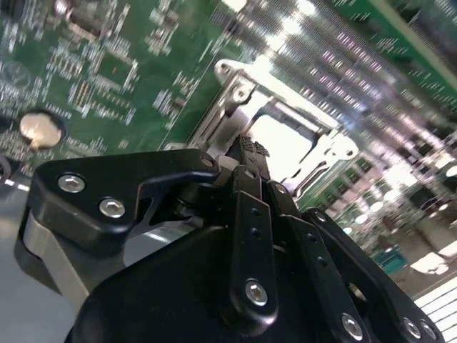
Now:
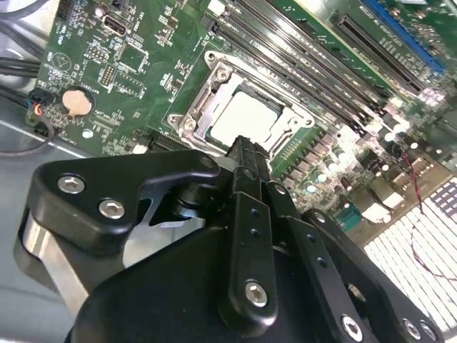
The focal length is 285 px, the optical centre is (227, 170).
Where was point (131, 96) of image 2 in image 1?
[114, 122]
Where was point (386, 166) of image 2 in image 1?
[445, 206]
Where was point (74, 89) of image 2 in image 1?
[36, 113]
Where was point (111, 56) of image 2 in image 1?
[84, 68]
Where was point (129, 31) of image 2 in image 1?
[109, 33]
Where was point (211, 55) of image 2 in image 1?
[223, 66]
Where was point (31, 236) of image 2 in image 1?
on the gripper
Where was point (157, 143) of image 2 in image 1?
hidden
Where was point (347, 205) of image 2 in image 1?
[389, 249]
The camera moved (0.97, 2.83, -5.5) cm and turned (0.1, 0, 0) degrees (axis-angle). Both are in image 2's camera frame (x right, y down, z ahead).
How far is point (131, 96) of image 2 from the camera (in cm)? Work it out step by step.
In image 1: (114, 122)
Lens distortion: small
Without the rotation = (114, 122) rotated by (-0.1, 0, 0) degrees = (114, 123)
Shift in y = 123 − 96 = 27 px
Pixels from centre = 123 − 170 = -47 px
Depth = (focal length × move down − pixels from centre × move ahead) / shift = (285 × 2.83 − (-47) × (-5.5)) / 27 = (806.55 − 258.5) / 27 = 548.05 / 27 = 20.3 cm
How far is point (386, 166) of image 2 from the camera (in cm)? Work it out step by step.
In image 1: (445, 206)
Lens distortion: small
Without the rotation = (445, 206) rotated by (-0.1, 0, 0) degrees = (445, 207)
Shift in x = 445 − 386 = 59 px
Pixels from centre = 445 − 227 = 218 px
Depth = (focal length × move right − pixels from centre × move ahead) / shift = (285 × 0.97 − 218 × (-5.5)) / 59 = (276.45 − (-1199)) / 59 = 1475.45 / 59 = 25.0 cm
